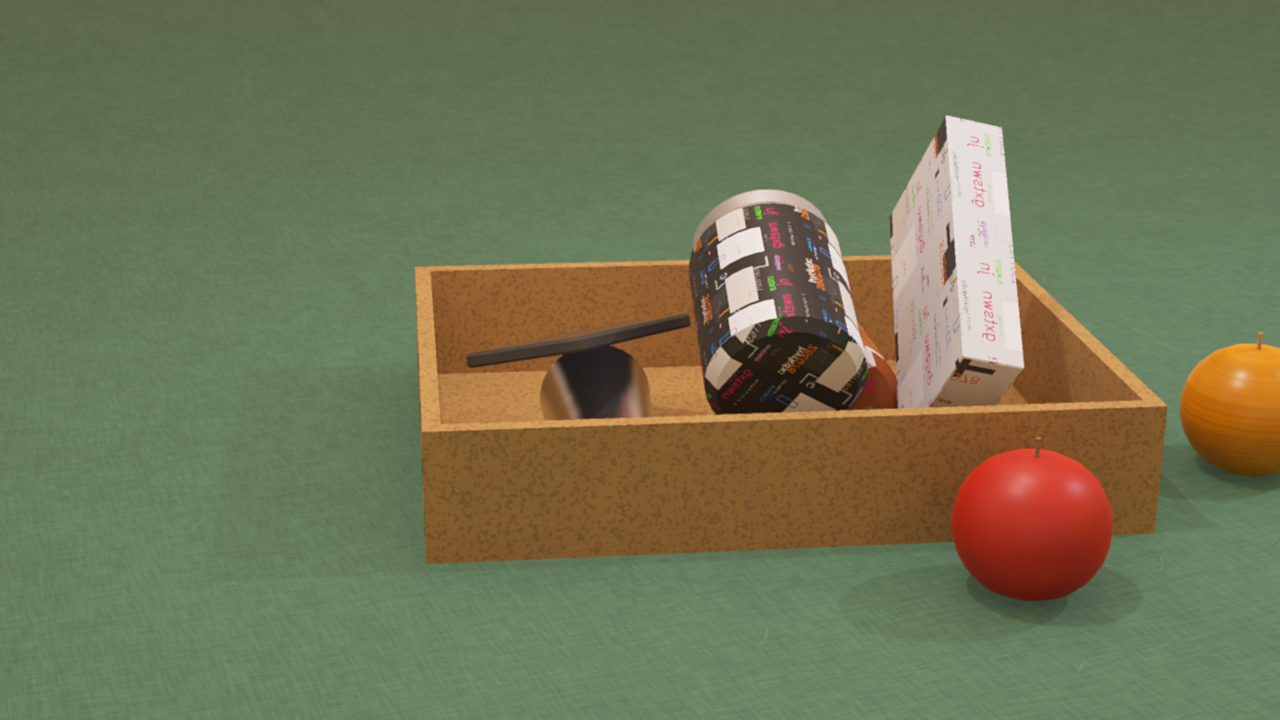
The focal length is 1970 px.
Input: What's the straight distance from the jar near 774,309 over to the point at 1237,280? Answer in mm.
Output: Approx. 639 mm
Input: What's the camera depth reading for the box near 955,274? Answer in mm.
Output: Approx. 1092 mm
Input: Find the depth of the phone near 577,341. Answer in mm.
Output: Approx. 1064 mm
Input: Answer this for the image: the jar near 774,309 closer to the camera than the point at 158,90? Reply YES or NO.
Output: YES
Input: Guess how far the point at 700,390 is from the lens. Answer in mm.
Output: Approx. 1287 mm
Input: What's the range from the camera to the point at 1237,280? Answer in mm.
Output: Approx. 1544 mm
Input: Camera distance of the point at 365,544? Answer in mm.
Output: Approx. 1062 mm
